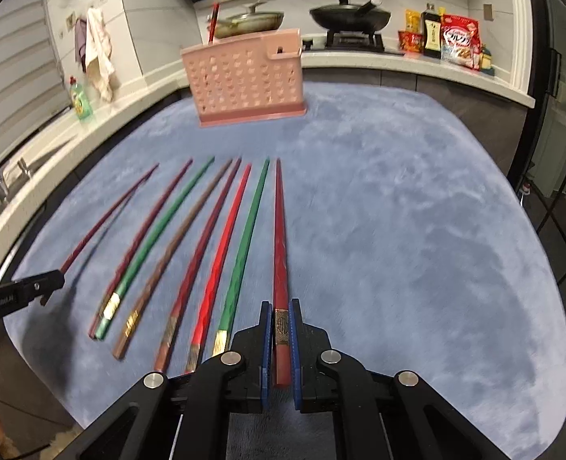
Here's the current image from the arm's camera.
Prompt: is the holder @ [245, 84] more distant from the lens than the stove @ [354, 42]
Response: Nope.

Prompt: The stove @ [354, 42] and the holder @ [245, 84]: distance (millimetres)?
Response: About 744 millimetres.

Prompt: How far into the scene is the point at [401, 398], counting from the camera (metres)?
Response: About 0.051 metres.

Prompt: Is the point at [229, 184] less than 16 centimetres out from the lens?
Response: Nope.

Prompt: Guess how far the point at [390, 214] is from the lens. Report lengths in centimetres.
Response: About 20.0 centimetres.

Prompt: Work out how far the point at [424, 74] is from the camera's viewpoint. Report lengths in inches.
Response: About 22.6 inches.

